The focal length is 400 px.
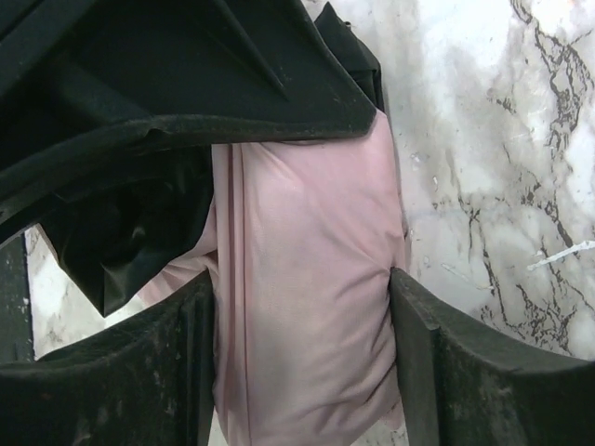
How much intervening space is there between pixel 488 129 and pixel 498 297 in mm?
62

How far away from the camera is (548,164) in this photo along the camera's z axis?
136mm

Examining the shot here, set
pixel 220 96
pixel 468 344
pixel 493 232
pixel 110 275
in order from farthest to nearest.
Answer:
pixel 493 232 → pixel 110 275 → pixel 220 96 → pixel 468 344

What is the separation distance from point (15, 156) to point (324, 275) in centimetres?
7.9

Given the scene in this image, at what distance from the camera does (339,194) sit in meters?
0.125

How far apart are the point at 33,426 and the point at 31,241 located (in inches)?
10.41

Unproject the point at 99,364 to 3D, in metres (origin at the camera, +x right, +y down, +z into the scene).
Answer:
(-0.031, 0.022, 0.065)

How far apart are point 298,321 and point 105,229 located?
0.065 meters

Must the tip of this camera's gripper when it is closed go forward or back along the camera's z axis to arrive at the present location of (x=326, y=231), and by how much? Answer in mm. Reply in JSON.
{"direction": "back", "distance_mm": 28}

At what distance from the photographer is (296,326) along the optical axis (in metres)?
0.117

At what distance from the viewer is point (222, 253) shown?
0.388 ft

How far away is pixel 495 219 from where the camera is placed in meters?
0.144

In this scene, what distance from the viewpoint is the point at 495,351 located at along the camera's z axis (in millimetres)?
70

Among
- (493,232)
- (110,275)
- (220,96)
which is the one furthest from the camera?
(493,232)

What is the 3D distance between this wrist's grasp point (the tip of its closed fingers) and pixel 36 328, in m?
0.213

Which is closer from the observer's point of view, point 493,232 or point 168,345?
point 168,345

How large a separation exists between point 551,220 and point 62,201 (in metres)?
0.158

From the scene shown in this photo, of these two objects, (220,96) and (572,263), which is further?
(572,263)

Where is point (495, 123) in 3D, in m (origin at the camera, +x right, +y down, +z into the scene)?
(0.073, -0.037, 0.143)

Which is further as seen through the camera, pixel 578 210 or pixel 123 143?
pixel 578 210

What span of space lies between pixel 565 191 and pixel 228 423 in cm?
13.1

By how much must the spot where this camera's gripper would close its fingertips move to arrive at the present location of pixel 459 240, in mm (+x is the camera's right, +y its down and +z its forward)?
(58, -13, 1)

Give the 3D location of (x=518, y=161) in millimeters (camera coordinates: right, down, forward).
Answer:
(80, -22, 140)

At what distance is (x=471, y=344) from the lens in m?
0.074

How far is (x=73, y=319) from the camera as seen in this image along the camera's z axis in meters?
0.250

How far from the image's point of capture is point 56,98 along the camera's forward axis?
0.254 ft

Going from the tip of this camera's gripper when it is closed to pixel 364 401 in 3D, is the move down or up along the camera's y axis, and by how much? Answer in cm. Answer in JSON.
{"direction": "down", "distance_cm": 3.5}
